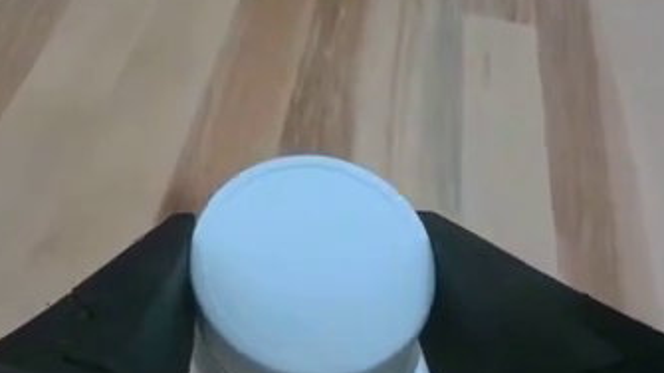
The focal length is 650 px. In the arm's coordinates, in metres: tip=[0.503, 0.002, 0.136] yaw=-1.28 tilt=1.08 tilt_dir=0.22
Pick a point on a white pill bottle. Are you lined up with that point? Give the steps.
White pill bottle: at (310, 272)
Where the gripper would land, going straight down: (303, 237)
Gap right in the picture ~ -0.003 m
Gap up in the picture ~ -0.014 m
Picture right, in the arm's axes = (cos(yaw), sin(yaw)) = (cos(-1.28), sin(-1.28)) = (0.287, -0.958)
Picture up, in the arm's axes = (-sin(yaw), cos(yaw)) = (0.958, 0.287)
Move = gap right * picture right + gap up * picture up = -0.003 * (0.287, -0.958) + (-0.014) * (0.958, 0.287) = (-0.014, -0.001) m
Target = tip + move = (0.503, 0.002) + (-0.014, -0.001) = (0.489, 0.001) m
Distance to move = sqrt((-0.014)**2 + (-0.001)**2) = 0.014 m
Lined up (within 0.02 m)? 0.014 < 0.02, so yes
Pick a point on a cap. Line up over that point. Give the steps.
Cap: at (300, 360)
Where the gripper would land, going straight down: (303, 237)
Gap right in the picture ~ -0.005 m
Gap up in the picture ~ -0.026 m
Picture right, in the arm's axes = (cos(yaw), sin(yaw)) = (cos(-1.28), sin(-1.28)) = (0.287, -0.958)
Picture up, in the arm's axes = (-sin(yaw), cos(yaw)) = (0.958, 0.287)
Move = gap right * picture right + gap up * picture up = -0.005 * (0.287, -0.958) + (-0.026) * (0.958, 0.287) = (-0.026, -0.003) m
Target = tip + move = (0.503, 0.002) + (-0.026, -0.003) = (0.477, -0.001) m
Distance to move = sqrt((-0.026)**2 + (-0.003)**2) = 0.026 m
Lined up before moving (within 0.02 m)? 0.026 >= 0.02, so no
